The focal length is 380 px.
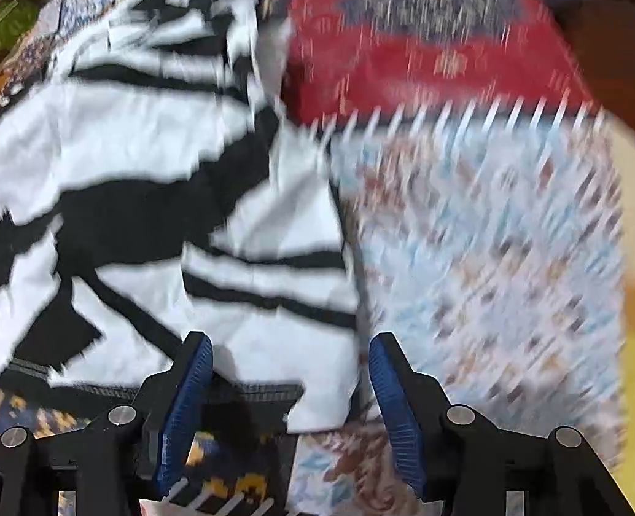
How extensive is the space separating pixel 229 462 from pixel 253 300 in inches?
2.25

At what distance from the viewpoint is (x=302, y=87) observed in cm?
16.4

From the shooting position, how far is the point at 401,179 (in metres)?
0.145

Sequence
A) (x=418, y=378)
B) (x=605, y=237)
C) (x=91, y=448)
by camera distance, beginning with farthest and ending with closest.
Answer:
1. (x=605, y=237)
2. (x=418, y=378)
3. (x=91, y=448)

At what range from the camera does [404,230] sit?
0.143 metres

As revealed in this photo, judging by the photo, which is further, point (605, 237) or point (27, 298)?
point (27, 298)

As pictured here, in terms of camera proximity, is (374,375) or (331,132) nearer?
(374,375)

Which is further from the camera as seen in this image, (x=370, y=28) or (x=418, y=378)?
(x=370, y=28)

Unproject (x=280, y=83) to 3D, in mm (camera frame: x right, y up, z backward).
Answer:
(-16, 81, -163)

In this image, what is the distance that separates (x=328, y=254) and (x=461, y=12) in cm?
15.0

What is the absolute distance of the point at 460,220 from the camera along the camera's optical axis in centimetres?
13.6

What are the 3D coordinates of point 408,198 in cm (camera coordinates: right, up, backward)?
(3.5, 2.3, -14.4)

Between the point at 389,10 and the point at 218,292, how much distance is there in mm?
170

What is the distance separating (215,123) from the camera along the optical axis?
15.1 centimetres

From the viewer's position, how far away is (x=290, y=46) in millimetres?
176

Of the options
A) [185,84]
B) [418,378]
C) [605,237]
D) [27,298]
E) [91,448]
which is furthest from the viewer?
[185,84]

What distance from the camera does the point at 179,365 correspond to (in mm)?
91

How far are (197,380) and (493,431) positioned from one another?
0.073 metres

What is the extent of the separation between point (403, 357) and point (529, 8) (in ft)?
0.650

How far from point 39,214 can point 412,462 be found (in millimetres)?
185

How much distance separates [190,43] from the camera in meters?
0.174

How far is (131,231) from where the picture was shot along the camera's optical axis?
138 millimetres

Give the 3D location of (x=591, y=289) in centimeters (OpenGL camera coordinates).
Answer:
(10.2, -1.2, -11.4)
